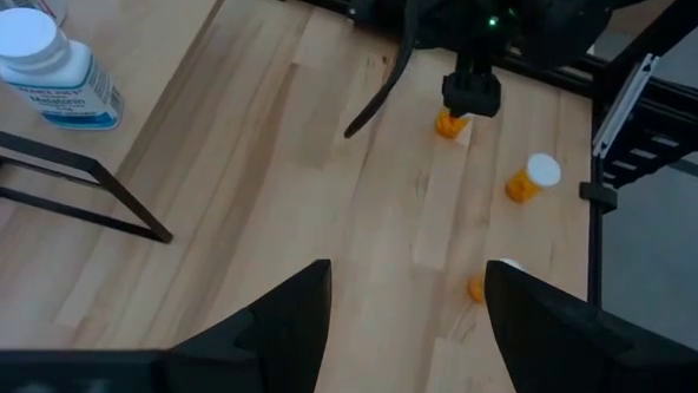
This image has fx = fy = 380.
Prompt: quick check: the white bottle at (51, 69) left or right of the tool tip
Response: left

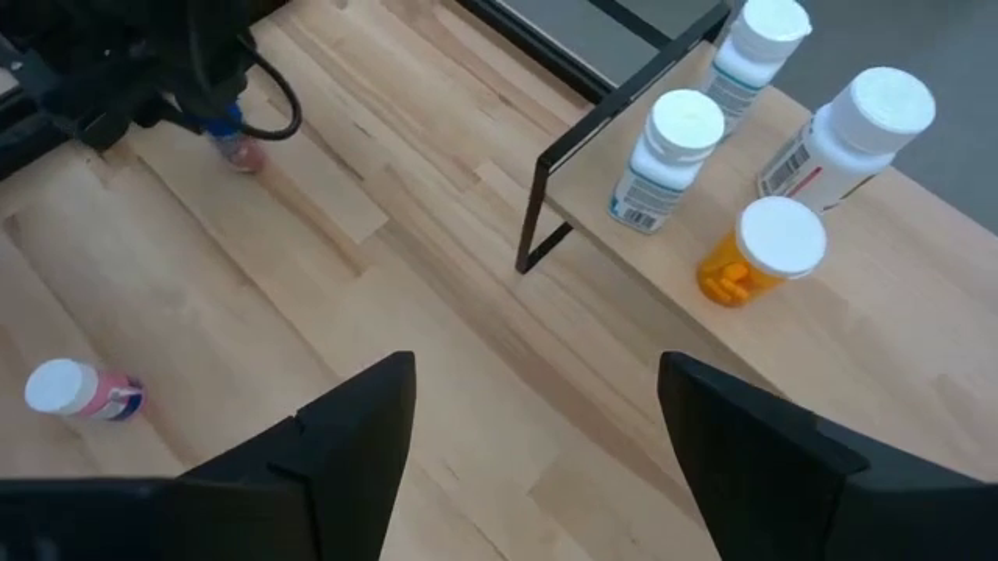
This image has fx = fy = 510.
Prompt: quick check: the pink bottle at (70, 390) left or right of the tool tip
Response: left

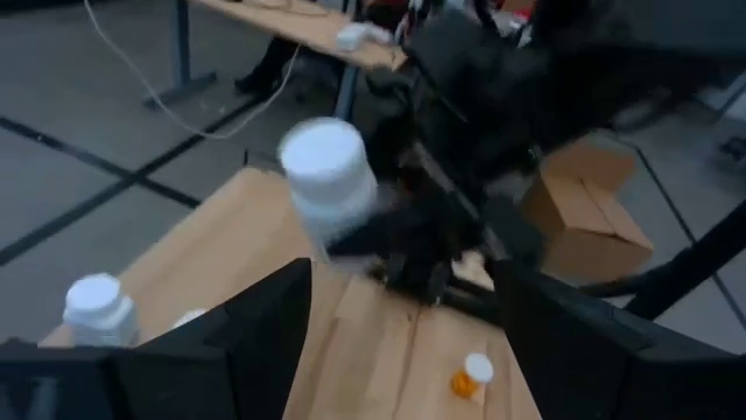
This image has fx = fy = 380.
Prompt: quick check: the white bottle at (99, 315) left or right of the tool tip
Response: left

